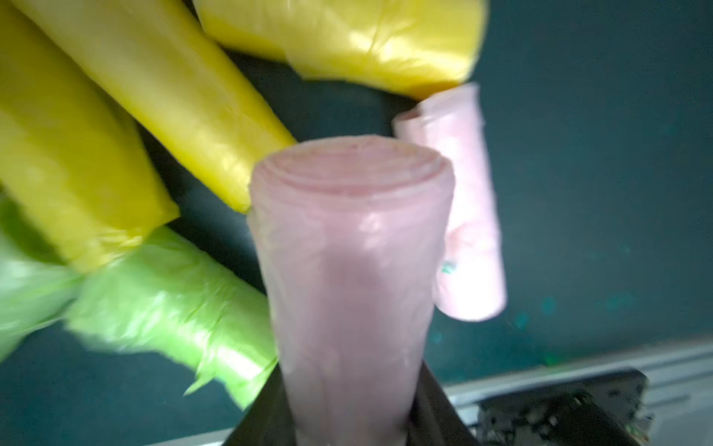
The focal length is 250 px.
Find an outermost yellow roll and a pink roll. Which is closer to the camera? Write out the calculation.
Outermost yellow roll: at (139, 45), depth ≈ 10.2 cm
Pink roll: at (340, 338), depth ≈ 5.8 cm
Depths: 5.8 < 10.2
Answer: pink roll
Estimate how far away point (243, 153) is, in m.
0.119
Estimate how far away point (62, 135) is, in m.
0.110
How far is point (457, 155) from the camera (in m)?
0.132
